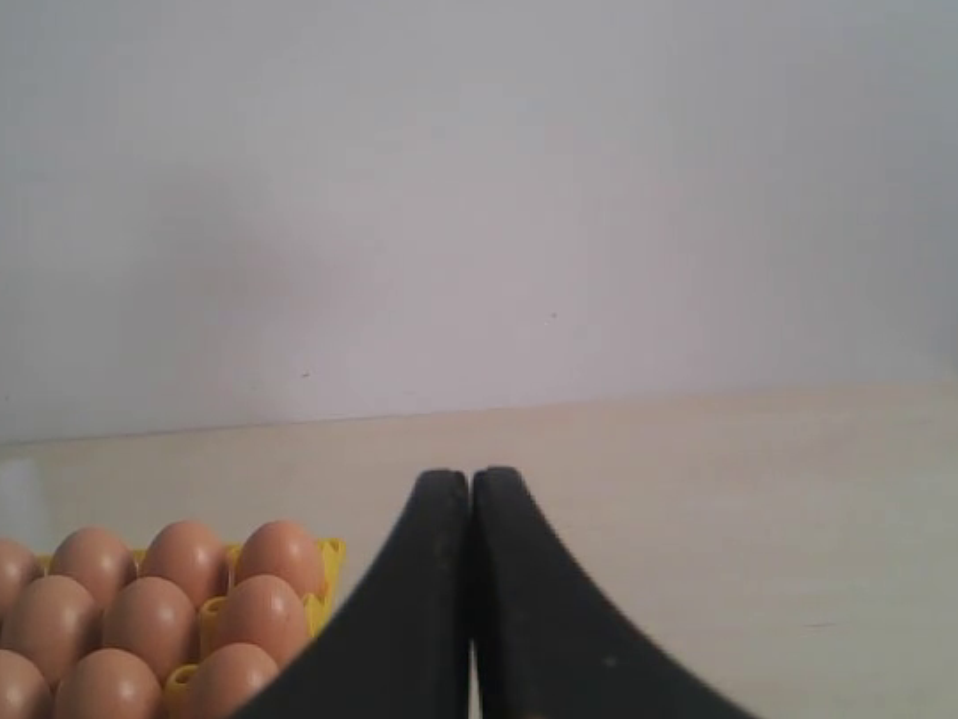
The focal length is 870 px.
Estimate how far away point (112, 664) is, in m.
0.354
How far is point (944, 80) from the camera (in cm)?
64.6
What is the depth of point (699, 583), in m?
0.505
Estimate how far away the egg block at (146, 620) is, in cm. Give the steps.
Physical span ≈ 4.2 cm
Opposite edges: (114, 600), (194, 650)
Span in pixels = sqrt((194 - 114)^2 + (650 - 600)^2) = 94 px
Distance from the camera = focal length * physical span / span in pixels = 870 * 4.2 / 94 = 38.9 cm
